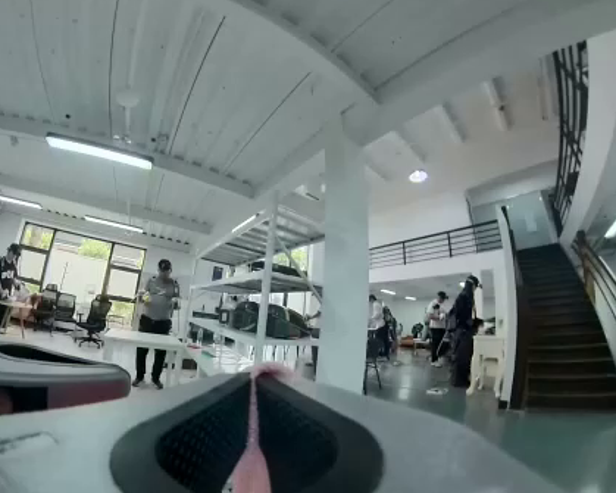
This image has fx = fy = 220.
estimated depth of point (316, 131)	216 cm
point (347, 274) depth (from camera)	148 cm
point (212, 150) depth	231 cm
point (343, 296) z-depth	145 cm
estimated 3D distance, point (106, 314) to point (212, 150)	436 cm
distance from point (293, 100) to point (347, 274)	153 cm
